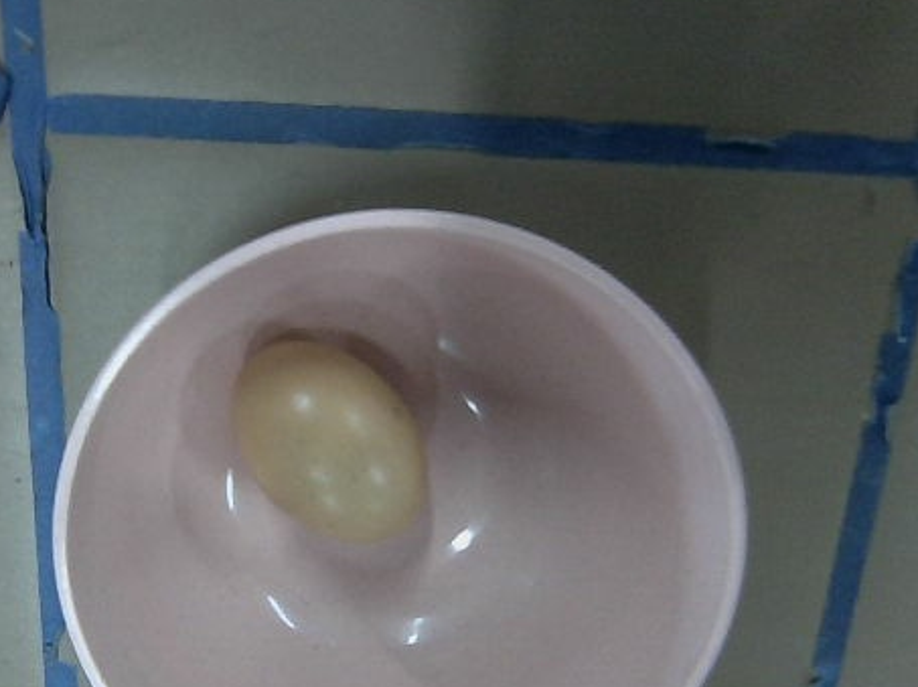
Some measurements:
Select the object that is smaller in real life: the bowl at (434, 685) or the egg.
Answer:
the egg
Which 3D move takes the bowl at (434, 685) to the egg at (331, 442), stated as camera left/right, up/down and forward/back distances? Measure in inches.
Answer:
1.1 in left, 2.6 in up, 1.3 in back
